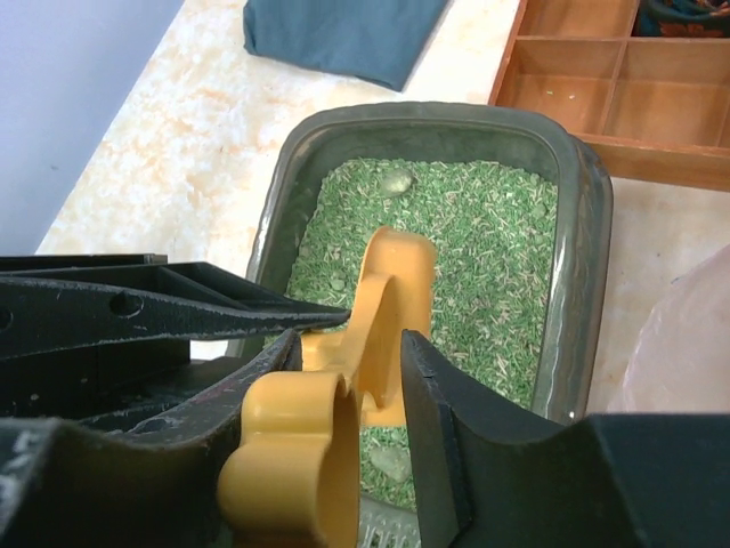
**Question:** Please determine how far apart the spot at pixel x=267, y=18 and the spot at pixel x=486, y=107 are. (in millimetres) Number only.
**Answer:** 357

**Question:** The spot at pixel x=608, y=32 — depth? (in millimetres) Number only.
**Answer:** 388

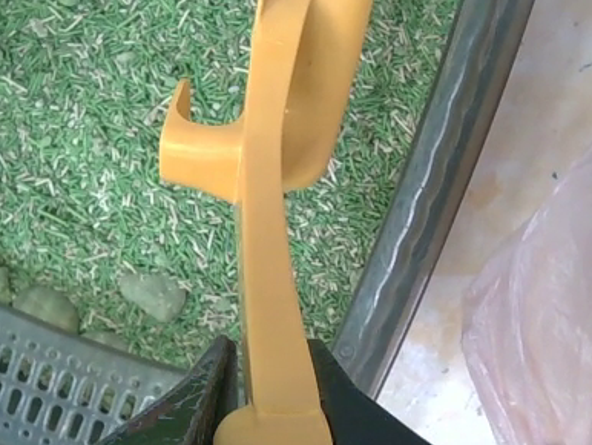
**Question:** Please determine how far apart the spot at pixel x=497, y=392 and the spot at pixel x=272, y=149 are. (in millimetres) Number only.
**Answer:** 143

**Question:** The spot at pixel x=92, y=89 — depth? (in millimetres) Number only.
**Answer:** 293

